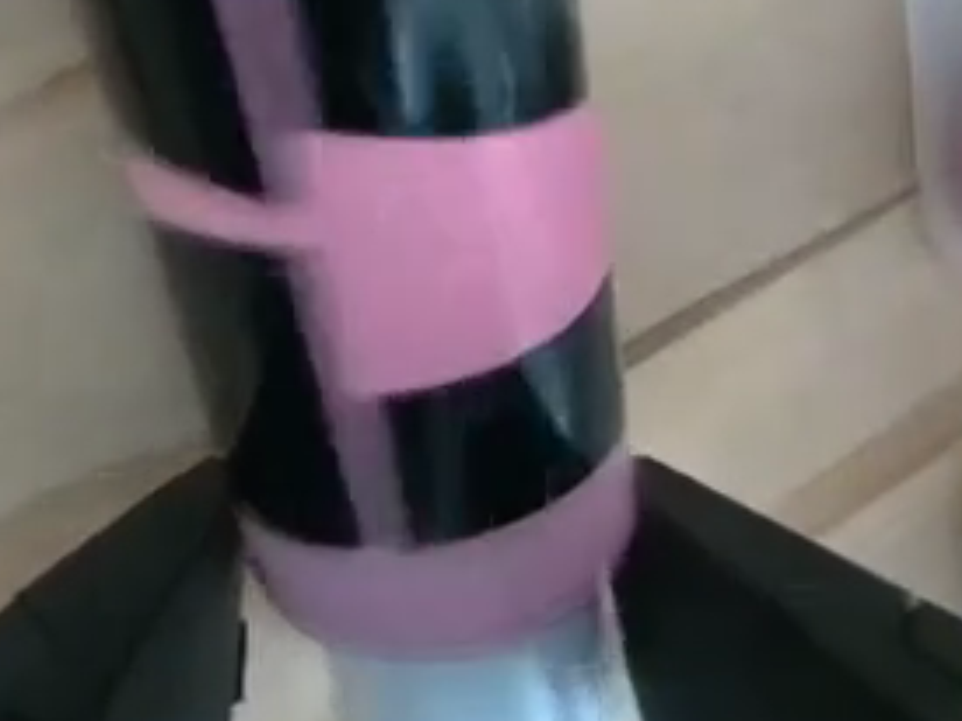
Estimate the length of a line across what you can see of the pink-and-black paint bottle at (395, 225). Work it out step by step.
Real size ≈ 3.0 cm
Opposite edges: (166, 255), (603, 199)
Apparent size = sqrt((603 - 166)^2 + (255 - 199)^2) = 441 px
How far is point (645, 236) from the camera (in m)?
0.125
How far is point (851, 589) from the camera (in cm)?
7.7
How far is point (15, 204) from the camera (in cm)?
9.5
